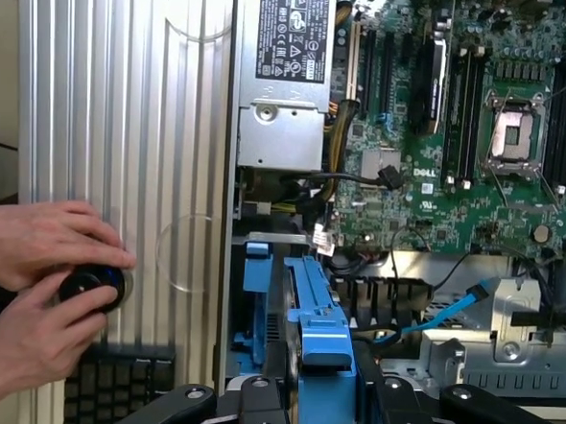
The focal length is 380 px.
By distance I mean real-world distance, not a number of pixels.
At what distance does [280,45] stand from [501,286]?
30.5 centimetres

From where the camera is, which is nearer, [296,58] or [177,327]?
[296,58]

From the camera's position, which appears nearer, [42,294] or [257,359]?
[257,359]

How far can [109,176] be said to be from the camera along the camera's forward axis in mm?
444

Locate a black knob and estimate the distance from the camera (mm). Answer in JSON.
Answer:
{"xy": [91, 286], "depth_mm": 403}

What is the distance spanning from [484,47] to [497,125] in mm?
87

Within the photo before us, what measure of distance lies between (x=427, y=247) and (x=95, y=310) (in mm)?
375

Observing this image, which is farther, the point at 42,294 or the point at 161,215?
the point at 161,215

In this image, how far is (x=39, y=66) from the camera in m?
0.430

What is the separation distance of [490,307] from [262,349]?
230 mm

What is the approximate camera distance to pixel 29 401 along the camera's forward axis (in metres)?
0.465

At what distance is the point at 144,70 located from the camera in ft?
1.428

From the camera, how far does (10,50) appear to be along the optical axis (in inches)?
48.28

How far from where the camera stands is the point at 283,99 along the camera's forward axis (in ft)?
0.905

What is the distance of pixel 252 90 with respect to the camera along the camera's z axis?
0.899ft

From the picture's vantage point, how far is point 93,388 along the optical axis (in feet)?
1.414

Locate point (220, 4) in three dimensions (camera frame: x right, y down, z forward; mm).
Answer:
(-72, -238, 430)

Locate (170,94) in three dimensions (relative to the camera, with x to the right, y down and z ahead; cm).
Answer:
(-13.1, -13.7, 43.9)
